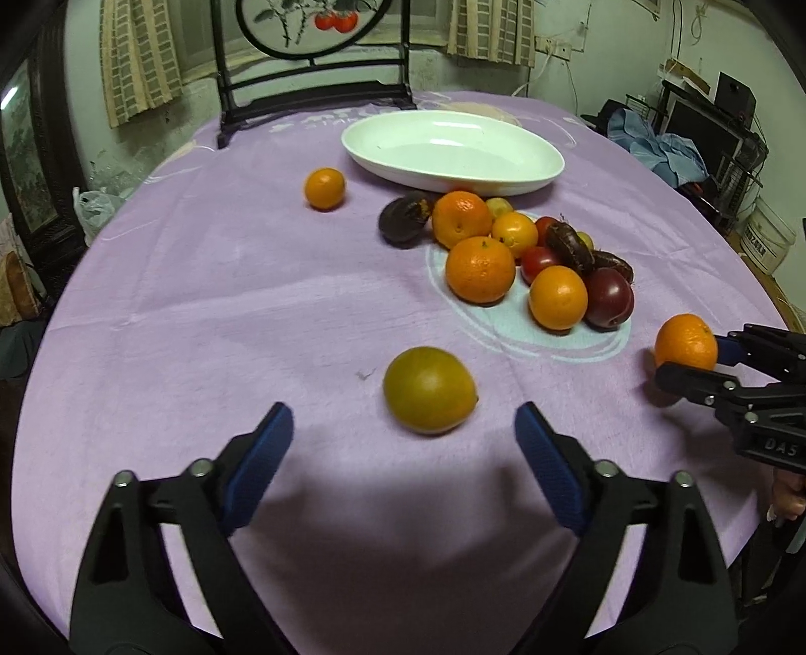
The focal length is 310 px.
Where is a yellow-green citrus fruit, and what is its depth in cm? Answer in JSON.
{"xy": [429, 389], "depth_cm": 12.1}
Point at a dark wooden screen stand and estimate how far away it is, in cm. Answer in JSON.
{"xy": [315, 97], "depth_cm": 45.1}
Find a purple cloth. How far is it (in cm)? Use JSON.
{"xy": [226, 302], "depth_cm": 18.5}
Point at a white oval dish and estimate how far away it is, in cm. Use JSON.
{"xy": [452, 150], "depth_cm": 34.1}
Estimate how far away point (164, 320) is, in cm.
17.2
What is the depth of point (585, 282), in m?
0.175
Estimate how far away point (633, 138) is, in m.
0.799
